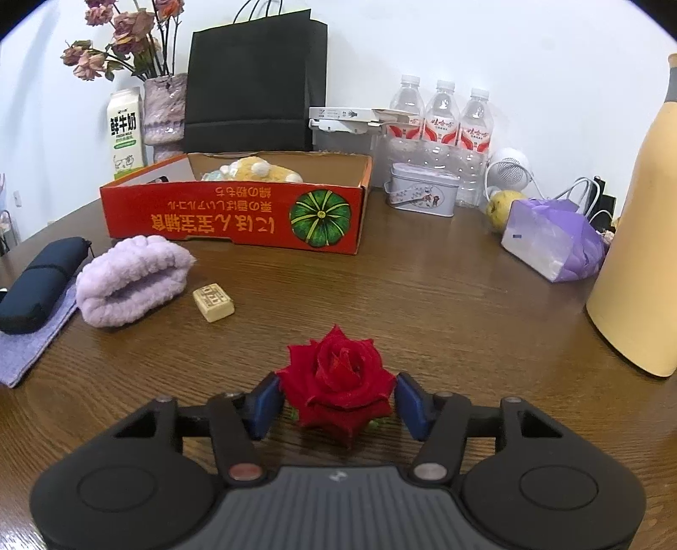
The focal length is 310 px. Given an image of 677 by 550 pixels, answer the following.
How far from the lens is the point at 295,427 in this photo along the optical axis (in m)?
0.15

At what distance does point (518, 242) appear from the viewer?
0.34m

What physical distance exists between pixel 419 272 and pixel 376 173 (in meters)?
0.30

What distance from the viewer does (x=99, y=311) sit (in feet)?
0.56

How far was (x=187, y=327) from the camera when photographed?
0.20m

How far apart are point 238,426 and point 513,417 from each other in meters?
0.08

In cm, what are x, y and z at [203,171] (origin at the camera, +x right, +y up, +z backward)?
(-24.1, 23.5, -48.6)

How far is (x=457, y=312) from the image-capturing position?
243mm

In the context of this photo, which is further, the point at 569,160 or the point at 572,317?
the point at 569,160

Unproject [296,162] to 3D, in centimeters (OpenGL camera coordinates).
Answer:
(-6.9, 22.8, -46.6)

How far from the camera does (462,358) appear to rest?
199mm

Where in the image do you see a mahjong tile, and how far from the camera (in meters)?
(214, 301), 0.211 meters

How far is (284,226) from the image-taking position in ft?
0.97

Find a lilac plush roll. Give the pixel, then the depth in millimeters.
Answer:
(131, 279), 188 millimeters

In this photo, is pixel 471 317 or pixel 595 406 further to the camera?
pixel 471 317

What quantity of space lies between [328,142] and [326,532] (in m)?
0.52

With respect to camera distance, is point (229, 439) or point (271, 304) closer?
point (229, 439)

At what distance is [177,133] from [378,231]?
45.4cm

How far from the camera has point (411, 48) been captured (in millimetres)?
414

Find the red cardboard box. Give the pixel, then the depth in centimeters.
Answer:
(233, 216), 29.6 centimeters

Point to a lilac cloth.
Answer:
[30,343]
